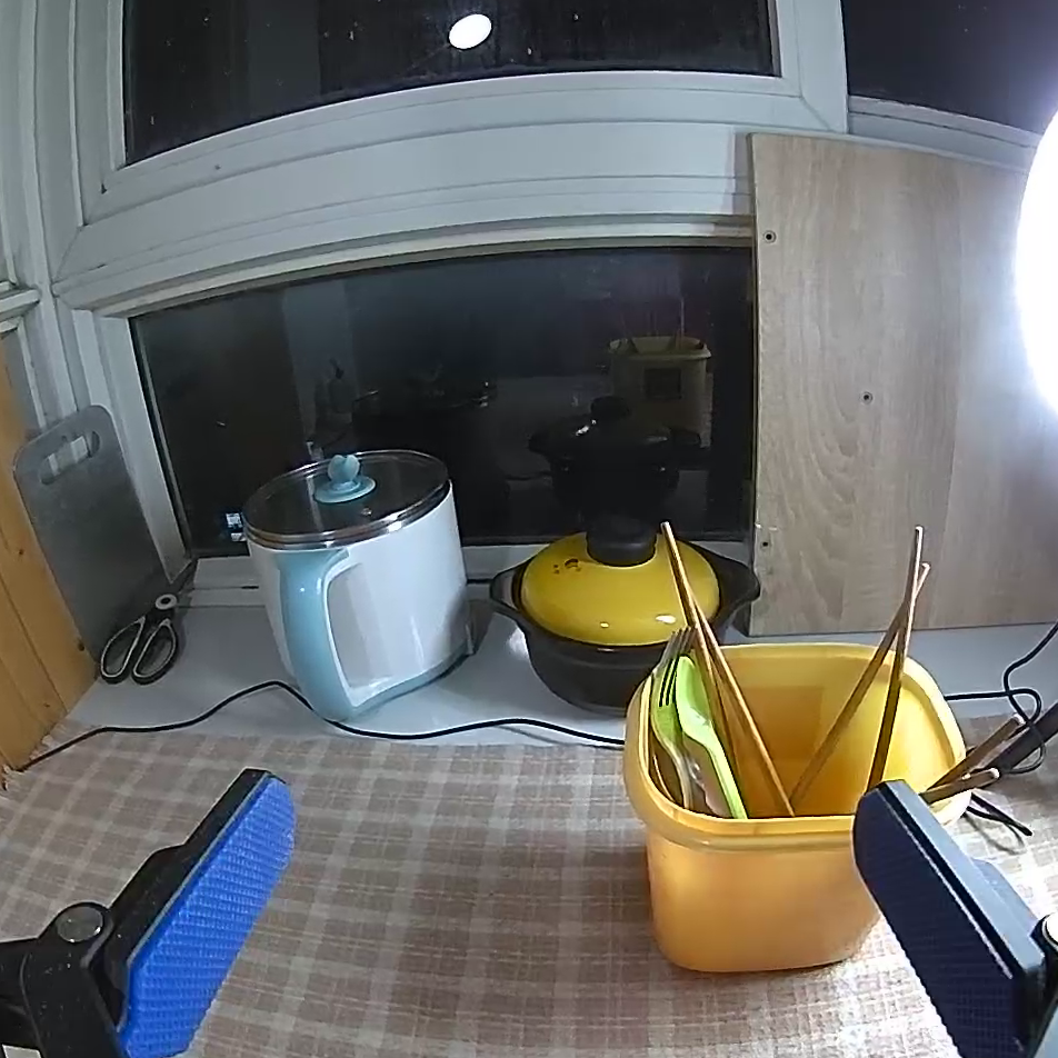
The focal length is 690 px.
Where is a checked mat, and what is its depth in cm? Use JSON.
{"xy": [453, 954], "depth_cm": 32.9}
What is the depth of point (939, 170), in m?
0.399
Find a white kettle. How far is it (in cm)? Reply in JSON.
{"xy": [359, 598], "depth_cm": 46.2}
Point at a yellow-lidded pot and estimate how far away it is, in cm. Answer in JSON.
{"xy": [620, 609], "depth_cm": 45.6}
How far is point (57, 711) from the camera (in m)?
0.496
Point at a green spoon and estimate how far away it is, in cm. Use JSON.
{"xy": [698, 720], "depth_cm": 31.4}
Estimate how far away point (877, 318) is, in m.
0.456
